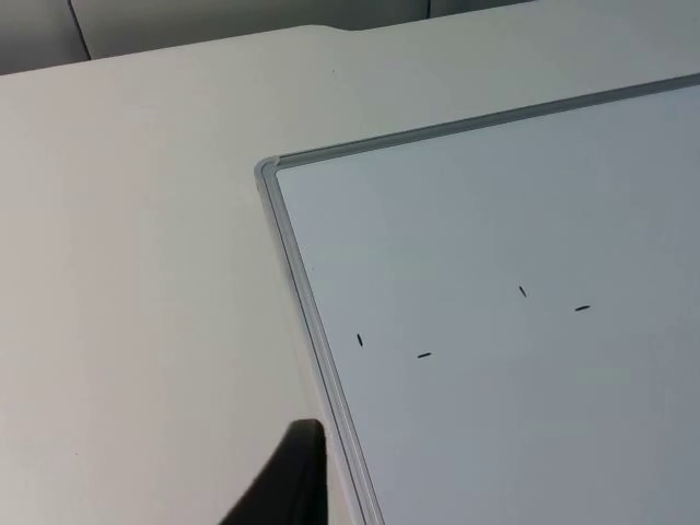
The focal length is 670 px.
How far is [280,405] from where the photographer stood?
0.435m

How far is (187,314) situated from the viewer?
0.484 m

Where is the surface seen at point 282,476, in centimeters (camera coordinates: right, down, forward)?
(-1.0, 2.7, 9.0)

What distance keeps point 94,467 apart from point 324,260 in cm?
21.2

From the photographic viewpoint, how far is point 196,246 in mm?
529

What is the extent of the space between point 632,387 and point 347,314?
0.637 feet

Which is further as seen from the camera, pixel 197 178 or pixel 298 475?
pixel 197 178

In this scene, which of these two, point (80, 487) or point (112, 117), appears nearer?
point (80, 487)

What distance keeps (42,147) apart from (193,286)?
231 mm

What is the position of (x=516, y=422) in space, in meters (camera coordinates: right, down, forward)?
(0.101, 0.093, 0.420)

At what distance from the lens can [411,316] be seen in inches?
18.73

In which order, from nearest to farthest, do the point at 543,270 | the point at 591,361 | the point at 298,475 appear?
1. the point at 298,475
2. the point at 591,361
3. the point at 543,270

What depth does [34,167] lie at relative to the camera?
593 mm

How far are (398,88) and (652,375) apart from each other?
0.370m

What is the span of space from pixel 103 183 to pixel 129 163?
3.1 cm

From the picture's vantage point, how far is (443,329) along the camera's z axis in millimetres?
467

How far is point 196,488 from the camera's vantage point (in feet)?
1.311

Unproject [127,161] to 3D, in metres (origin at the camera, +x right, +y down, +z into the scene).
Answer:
(-0.201, -0.100, 0.598)

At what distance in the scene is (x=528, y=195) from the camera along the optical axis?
0.554 m

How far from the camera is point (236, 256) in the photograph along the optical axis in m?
0.522

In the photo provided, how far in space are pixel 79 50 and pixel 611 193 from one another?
1.893 feet

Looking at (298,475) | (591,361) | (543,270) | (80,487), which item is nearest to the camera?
(298,475)

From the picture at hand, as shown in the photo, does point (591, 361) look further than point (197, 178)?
No
